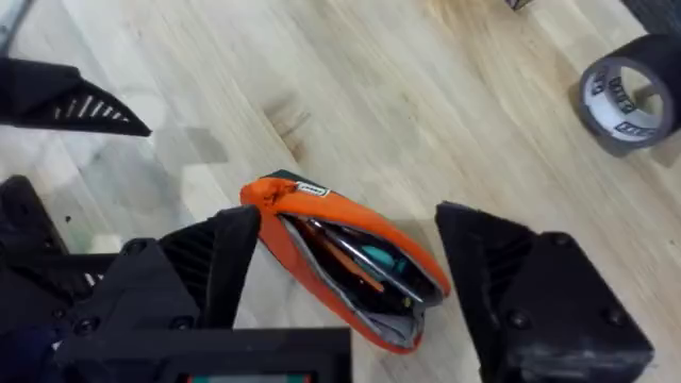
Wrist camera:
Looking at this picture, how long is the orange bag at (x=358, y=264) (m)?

~0.211 m

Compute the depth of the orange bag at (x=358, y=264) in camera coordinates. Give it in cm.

~40.2 cm

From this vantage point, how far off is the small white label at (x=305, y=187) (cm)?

~40.2 cm

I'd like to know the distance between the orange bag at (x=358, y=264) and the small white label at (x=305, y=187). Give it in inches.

~3.8 in

